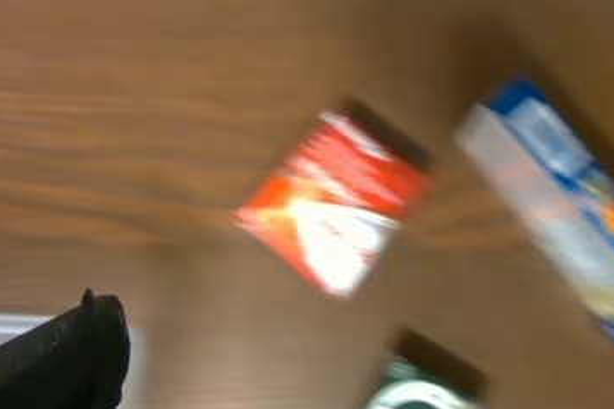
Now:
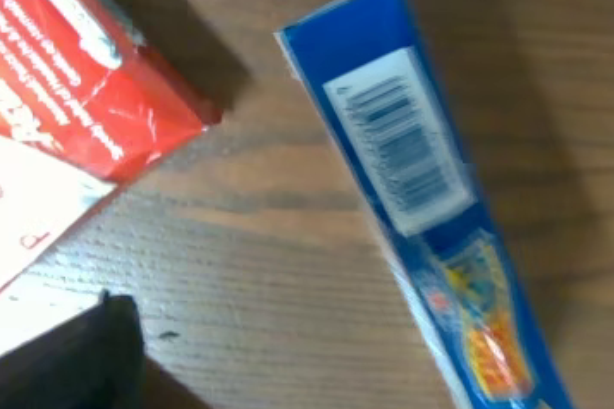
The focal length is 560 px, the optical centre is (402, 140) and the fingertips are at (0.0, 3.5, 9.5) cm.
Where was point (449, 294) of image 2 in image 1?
[589, 196]
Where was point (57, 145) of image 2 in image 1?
[369, 204]
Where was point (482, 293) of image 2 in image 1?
[605, 193]
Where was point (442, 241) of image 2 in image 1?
[578, 173]
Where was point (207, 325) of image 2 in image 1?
[443, 301]
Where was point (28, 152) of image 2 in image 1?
[355, 210]
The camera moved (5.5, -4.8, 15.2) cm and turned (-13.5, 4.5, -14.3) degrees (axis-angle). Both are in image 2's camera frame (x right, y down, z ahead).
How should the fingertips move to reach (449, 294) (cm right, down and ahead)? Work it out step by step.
In image 1: (589, 196)
Lens distortion: small
Corrected for the turn = (589, 196) rotated by (13.5, -4.5, 14.3) degrees = (538, 103)
Parallax in y = 103 - 294 = -191 px
Pixels from centre = 103 - 140 = -37 px
Depth = (focal length · move down - pixels from centre · move ahead) / parallax = (560 · (-4.8) - (-37) · 15.2) / (-191) = (-2688 - (-562.4)) / (-191) = -2125.6 / (-191) = 11.1 cm
Right of the camera = (x - centre x) · depth / focal length = (449 - 402) · 11.1 / 560 = 0.9 cm
Down from the camera = (y - centre y) · depth / focal length = (294 - 140) · 11.1 / 560 = 3.1 cm
From the fingertips = (right, down, depth) - fingertips = (0.9, 3.1, 11.1) - (0.0, 3.5, 9.5) = (0.9, -0.4, 1.6) cm
Between the fingers? no
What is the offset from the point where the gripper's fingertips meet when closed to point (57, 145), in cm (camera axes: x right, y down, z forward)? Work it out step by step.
In image 1: (369, 204)
Lens distortion: small
Corrected for the turn = (369, 204) rotated by (13.5, -4.5, 14.3) degrees = (326, 57)
Parallax in x = 326 - 57 = 269 px
Pixels from centre = 326 - 402 = -76 px
Depth = (focal length · move right - pixels from centre · move ahead) / parallax = (560 · 5.5 - (-76) · 15.2) / 269 = (3080 - (-1155.2)) / 269 = 4235.2 / 269 = 15.7 cm
Right of the camera = (x - centre x) · depth / focal length = (57 - 402) · 15.7 / 560 = -9.7 cm
Down from the camera = (y - centre y) · depth / focal length = (145 - 140) · 15.7 / 560 = 0.1 cm
From the fingertips = (right, down, depth) - fingertips = (-9.7, 0.1, 15.7) - (0.0, 3.5, 9.5) = (-9.7, -3.4, 6.2) cm
Between the fingers? no
